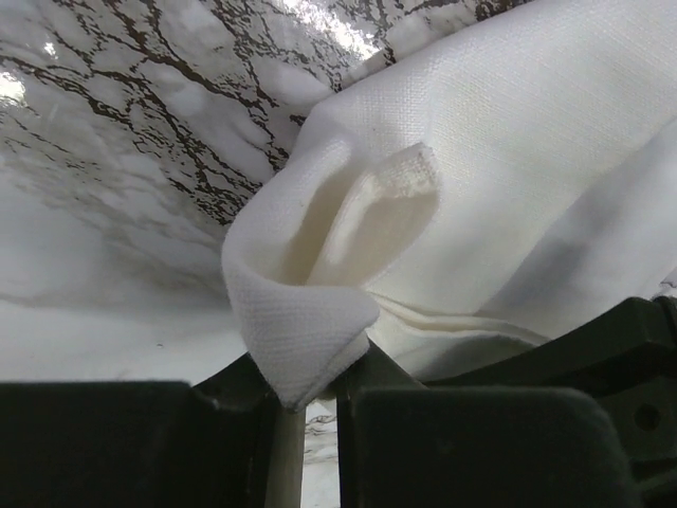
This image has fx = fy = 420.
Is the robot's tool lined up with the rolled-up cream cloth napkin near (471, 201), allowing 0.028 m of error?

No.

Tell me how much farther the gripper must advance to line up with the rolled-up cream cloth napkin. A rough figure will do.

0.03 m.

